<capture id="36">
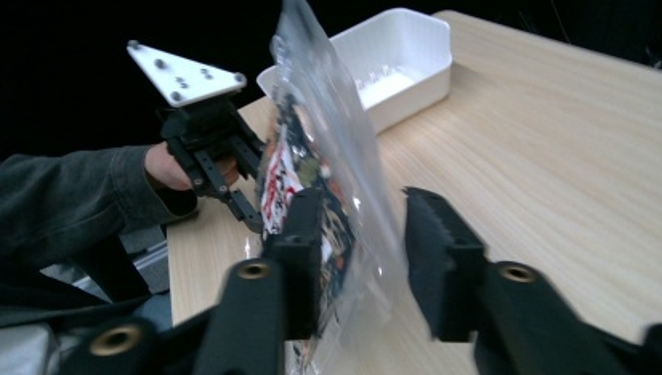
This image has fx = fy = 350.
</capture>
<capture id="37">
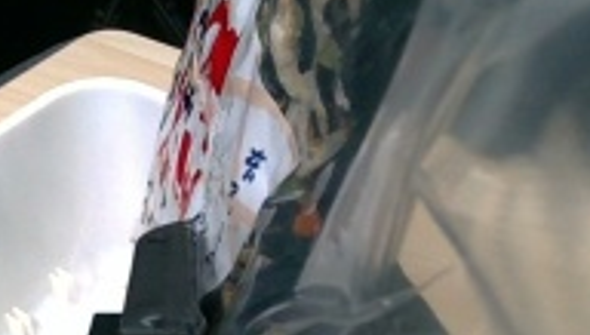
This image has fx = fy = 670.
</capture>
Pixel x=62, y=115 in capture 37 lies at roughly 10.3 inches from the camera.
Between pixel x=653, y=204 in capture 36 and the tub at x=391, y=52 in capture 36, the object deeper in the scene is the tub at x=391, y=52 in capture 36.
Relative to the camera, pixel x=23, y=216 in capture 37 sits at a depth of 10.1 inches.
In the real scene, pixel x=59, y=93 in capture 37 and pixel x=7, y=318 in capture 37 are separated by 3.7 inches, point to point.
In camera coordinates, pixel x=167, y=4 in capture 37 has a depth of 51.9 inches.
